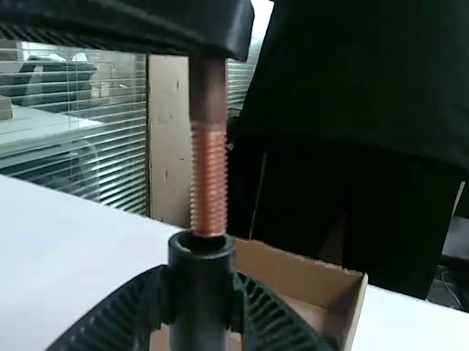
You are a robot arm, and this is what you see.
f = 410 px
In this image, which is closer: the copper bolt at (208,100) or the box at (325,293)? copper bolt
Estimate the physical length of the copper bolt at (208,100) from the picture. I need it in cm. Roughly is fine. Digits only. 5
